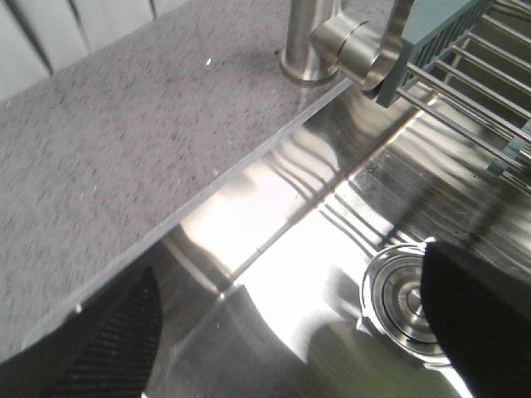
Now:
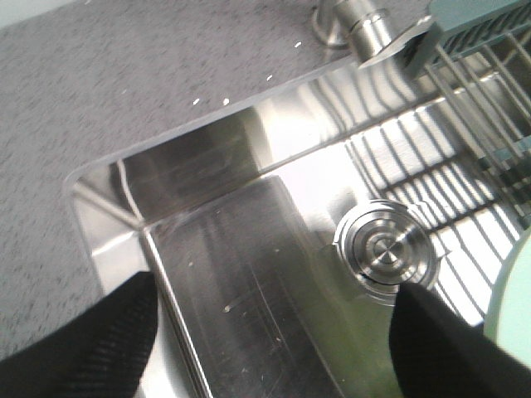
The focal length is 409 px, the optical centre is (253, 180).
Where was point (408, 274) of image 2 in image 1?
hidden
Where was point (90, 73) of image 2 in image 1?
[28, 185]
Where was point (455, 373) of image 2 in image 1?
on the gripper
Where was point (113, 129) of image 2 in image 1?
[79, 248]
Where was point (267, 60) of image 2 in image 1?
[247, 114]
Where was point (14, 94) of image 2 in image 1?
out of view
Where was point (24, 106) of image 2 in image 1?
out of view
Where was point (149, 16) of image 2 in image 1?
[90, 101]
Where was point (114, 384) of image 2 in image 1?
on the gripper
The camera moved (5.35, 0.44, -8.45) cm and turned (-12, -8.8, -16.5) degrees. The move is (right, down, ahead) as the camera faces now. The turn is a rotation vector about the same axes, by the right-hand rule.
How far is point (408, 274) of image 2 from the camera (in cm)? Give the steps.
Same point in image 1: hidden, so can't triangulate
Depth ≈ 53.6 cm
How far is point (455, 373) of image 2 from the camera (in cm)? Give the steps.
Same point in image 1: it moves with the camera, so can't triangulate
Depth ≈ 7.6 cm
